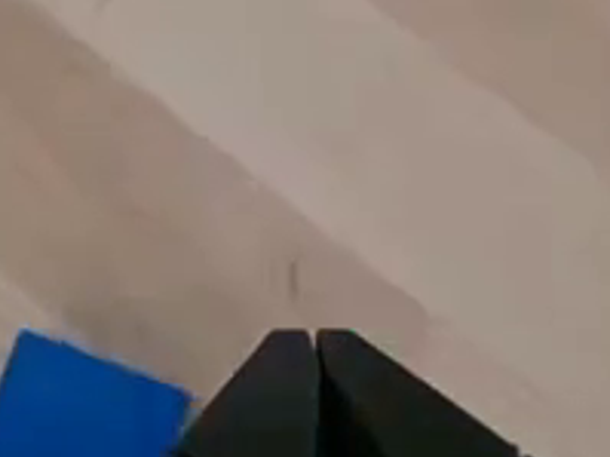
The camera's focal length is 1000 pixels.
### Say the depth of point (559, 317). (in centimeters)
20.7

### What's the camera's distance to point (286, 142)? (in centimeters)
21.1

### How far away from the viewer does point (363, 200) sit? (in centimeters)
20.9

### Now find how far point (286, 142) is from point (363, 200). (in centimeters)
2.0

